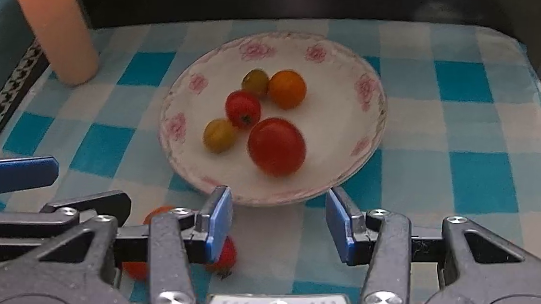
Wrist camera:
Pick the bigger one in real life: the yellow fruit @ (220, 135) or the larger red tomato @ (276, 143). The larger red tomato
Horizontal direction for moving the yellow fruit @ (220, 135) to the white flowered plate @ (341, 117)? (left/right) Right
With respect to the white flowered plate @ (341, 117), is the small red tomato @ (242, 104) on the right or the left as seen in the photo? Left
Could you work out how the yellow fruit @ (220, 135) must move to reach the larger red tomato @ (276, 143), in terms of the camera's left/right, up/down and forward/back? Answer in cm. 4.3 centimeters to the right, 0.4 centimeters down, 2.9 centimeters back
